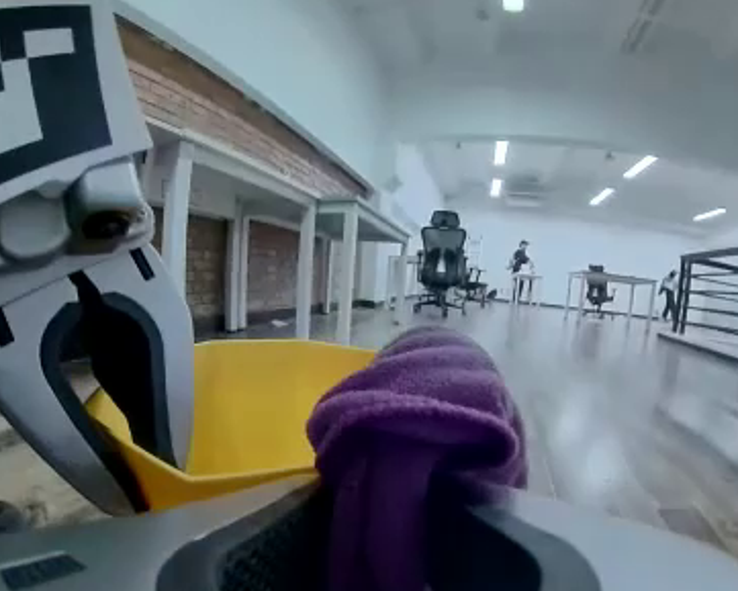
- Tell me the distance from the camera to the cloth seen at (x=407, y=452). Report lengths in centimetres. Round it.
- roughly 9 centimeters
- Compared with the spot at pixel (x=379, y=140), is the spot at pixel (x=338, y=369) closer to the camera? Answer yes or no.
- yes
- Check which of the spot at pixel (x=324, y=80) and the bin seen at (x=244, y=401) is farther from the camera.
- the spot at pixel (x=324, y=80)
